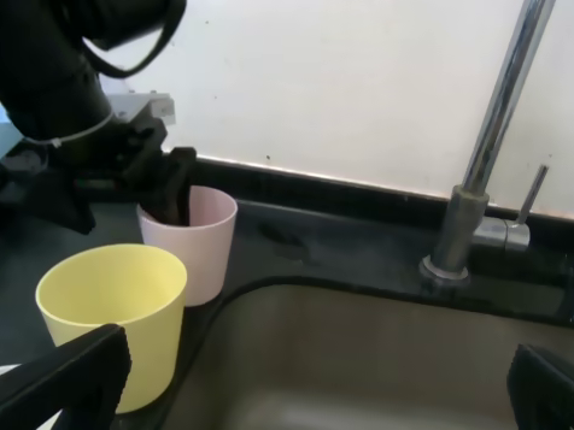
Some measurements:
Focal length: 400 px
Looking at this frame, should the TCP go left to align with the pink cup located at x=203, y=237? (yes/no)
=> Yes.
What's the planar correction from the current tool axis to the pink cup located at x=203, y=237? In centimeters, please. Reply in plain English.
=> In the tool frame, pointing the fingers straight at the pink cup located at x=203, y=237 calls for a shift of 9.0 cm to the left and 7.8 cm down.
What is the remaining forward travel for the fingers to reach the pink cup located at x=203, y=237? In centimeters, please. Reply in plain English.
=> To be level with the pink cup located at x=203, y=237, the gripper must still advance 18.2 cm.
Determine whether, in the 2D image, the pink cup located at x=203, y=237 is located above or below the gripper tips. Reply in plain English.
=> In the 2D image, the pink cup located at x=203, y=237 is above the gripper tips.
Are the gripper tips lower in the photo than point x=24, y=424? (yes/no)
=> No.
